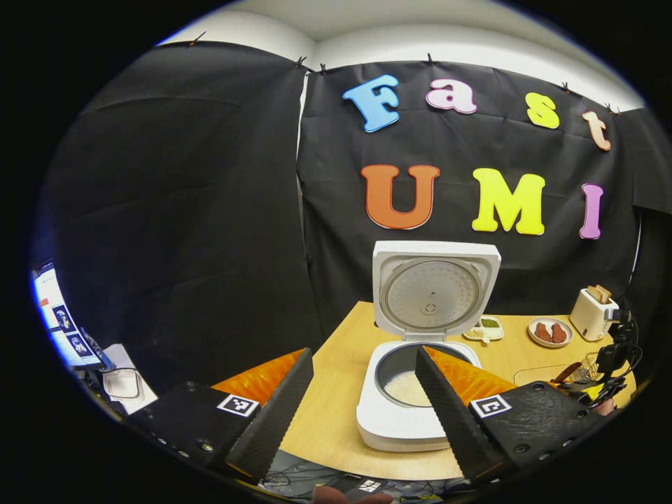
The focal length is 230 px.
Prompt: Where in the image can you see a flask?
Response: There isn't a flask in this view.

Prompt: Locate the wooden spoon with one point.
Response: I can't spot any wooden spoon.

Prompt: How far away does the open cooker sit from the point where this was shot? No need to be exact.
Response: About 16 inches.

